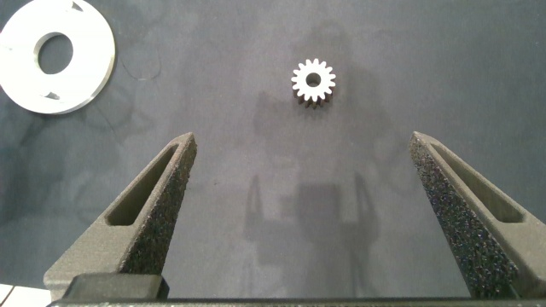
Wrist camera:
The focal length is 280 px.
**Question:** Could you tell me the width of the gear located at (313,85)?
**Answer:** Just about 1.6 inches.

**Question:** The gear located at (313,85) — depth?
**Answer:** I'd estimate 11.1 inches.

